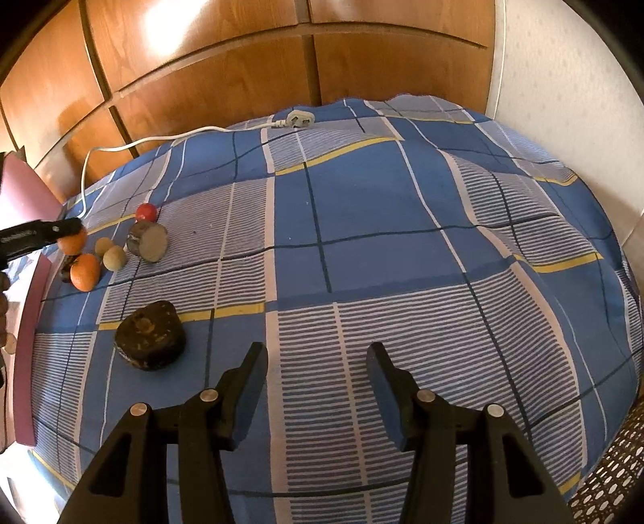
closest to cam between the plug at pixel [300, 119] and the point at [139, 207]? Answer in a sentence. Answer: Checking the plug at pixel [300, 119] against the point at [139, 207], the one with less depth is the point at [139, 207].
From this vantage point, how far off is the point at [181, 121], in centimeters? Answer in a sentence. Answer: In this image, the depth of the point at [181, 121] is roughly 33.5 centimeters.
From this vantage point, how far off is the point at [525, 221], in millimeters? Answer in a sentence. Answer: The point at [525, 221] lies at roughly 151 millimeters from the camera.
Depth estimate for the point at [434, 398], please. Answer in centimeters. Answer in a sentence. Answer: Seen from the camera, the point at [434, 398] lies at a depth of 6.9 centimeters.
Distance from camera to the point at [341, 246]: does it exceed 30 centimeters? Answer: No.
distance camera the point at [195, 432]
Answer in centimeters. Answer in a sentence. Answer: Relative to the camera, the point at [195, 432] sits at a depth of 5.4 centimeters.
